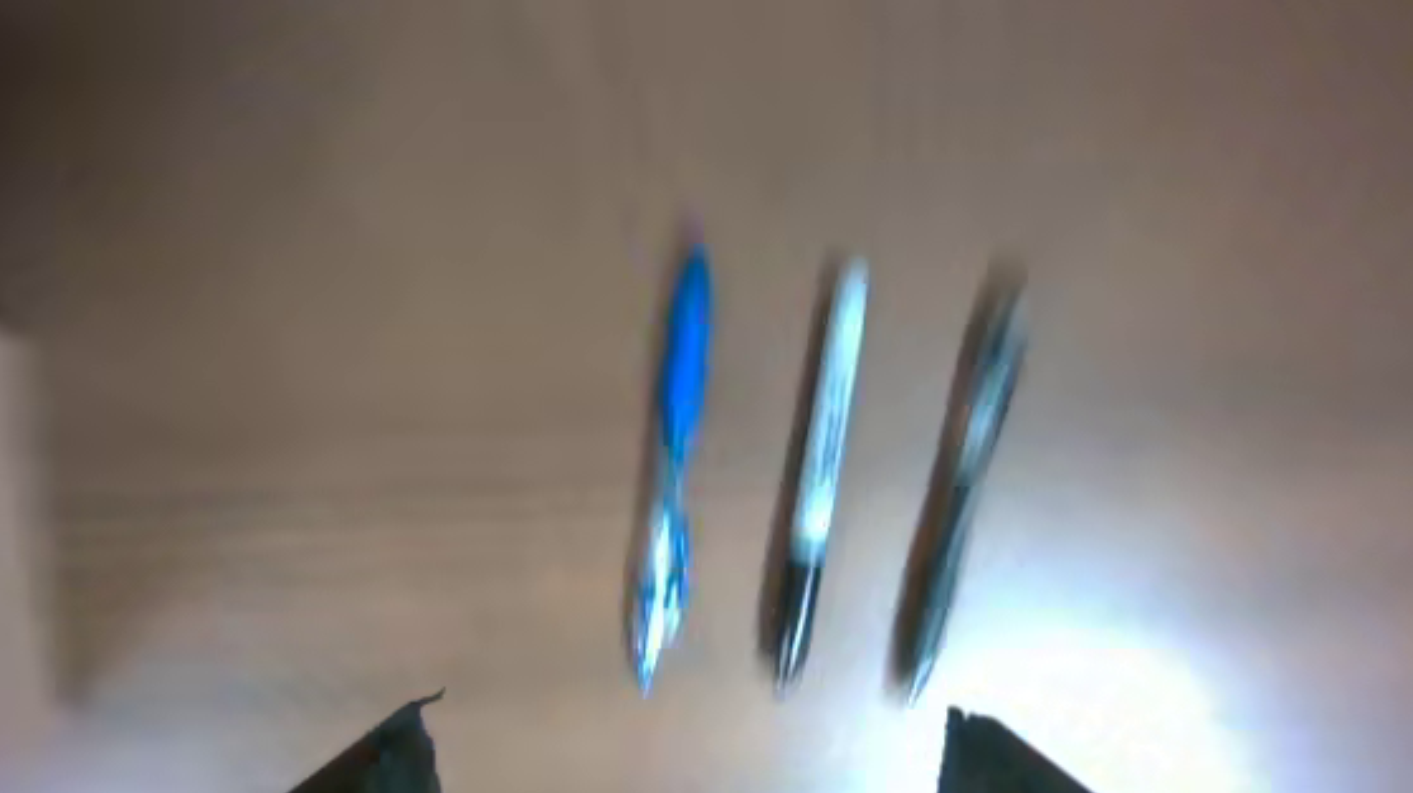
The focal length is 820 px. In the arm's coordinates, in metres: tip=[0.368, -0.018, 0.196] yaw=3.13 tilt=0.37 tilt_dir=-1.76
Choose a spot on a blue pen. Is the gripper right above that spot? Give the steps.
Blue pen: pixel (674, 457)
Going straight down, the gripper lands at: (660, 514)
Offset right in the picture: about 0.006 m
Offset up in the picture: about 0.021 m
Picture right, in the arm's axes = (cos(yaw), sin(yaw)) = (cos(3.13), sin(3.13)) = (-1.000, 0.012)
Picture up, in the arm's axes = (-sin(yaw), cos(yaw)) = (-0.012, -1.000)
Move = offset right * picture right + offset up * picture up = 0.006 * (-1.000, 0.012) + 0.021 * (-0.012, -1.000) = (-0.006, -0.021) m
Target = tip + move = (0.368, -0.018) + (-0.006, -0.021) = (0.362, -0.039) m
Length of the move = sqrt((-0.006)^2 + (-0.021)^2) = 0.022 m
Lined up (within 0.02 m)? 0.022 >= 0.02, so no
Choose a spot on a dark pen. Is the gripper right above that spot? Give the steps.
Dark pen: pixel (963, 482)
Going straight down, the gripper lands at: (660, 514)
Offset right in the picture: about 0.114 m
Offset up in the picture: about 0.011 m
Picture right, in the arm's axes = (cos(yaw), sin(yaw)) = (cos(3.13), sin(3.13)) = (-1.000, 0.012)
Picture up, in the arm's axes = (-sin(yaw), cos(yaw)) = (-0.012, -1.000)
Move = offset right * picture right + offset up * picture up = 0.114 * (-1.000, 0.012) + 0.011 * (-0.012, -1.000) = (-0.114, -0.010) m
Target = tip + move = (0.368, -0.018) + (-0.114, -0.010) = (0.254, -0.028) m
Length of the move = sqrt((-0.114)^2 + (-0.010)^2) = 0.114 m
Lined up (within 0.02 m)? 0.114 >= 0.02, so no
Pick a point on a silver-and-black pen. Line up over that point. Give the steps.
Silver-and-black pen: pixel (819, 469)
Going straight down, the gripper lands at: (660, 514)
Offset right in the picture: about 0.058 m
Offset up in the picture: about 0.017 m
Picture right, in the arm's axes = (cos(yaw), sin(yaw)) = (cos(3.13), sin(3.13)) = (-1.000, 0.012)
Picture up, in the arm's axes = (-sin(yaw), cos(yaw)) = (-0.012, -1.000)
Move = offset right * picture right + offset up * picture up = 0.058 * (-1.000, 0.012) + 0.017 * (-0.012, -1.000) = (-0.058, -0.016) m
Target = tip + move = (0.368, -0.018) + (-0.058, -0.016) = (0.310, -0.034) m
Length of the move = sqrt((-0.058)^2 + (-0.016)^2) = 0.060 m
Already lined up (within 0.02 m)? 0.060 >= 0.02, so no
